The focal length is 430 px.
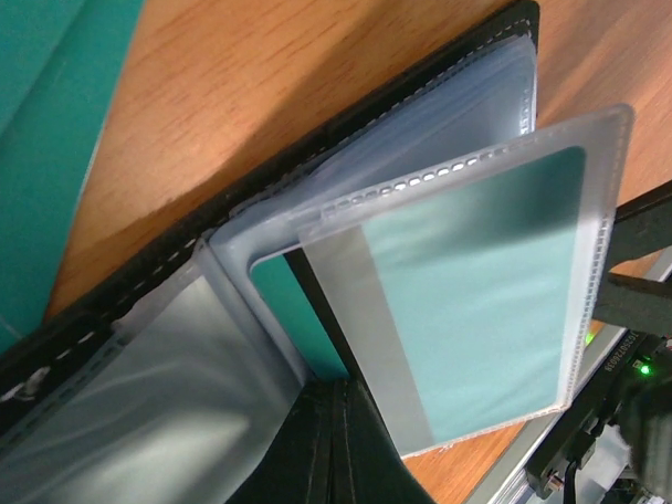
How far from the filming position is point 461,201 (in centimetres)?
7.1

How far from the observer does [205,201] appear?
64 mm

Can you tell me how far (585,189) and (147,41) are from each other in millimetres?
71

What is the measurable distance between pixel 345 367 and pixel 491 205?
0.138 feet

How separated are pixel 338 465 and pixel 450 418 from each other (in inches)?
2.31

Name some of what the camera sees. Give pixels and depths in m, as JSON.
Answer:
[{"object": "frosted sleeve", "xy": [476, 287], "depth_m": 0.085}]

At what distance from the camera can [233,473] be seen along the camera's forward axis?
9.0cm

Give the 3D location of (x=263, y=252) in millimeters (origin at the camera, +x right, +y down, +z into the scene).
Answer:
(-11, 0, 66)

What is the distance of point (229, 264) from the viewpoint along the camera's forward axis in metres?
0.065

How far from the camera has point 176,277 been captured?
6.4 cm

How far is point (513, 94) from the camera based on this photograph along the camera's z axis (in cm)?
8.1

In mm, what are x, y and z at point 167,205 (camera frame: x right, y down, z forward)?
(-24, -7, 61)

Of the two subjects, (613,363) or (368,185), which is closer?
(368,185)

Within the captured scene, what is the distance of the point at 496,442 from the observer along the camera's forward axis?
216 millimetres

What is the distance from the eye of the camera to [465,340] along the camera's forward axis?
9.4 centimetres

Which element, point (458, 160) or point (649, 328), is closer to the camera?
point (458, 160)
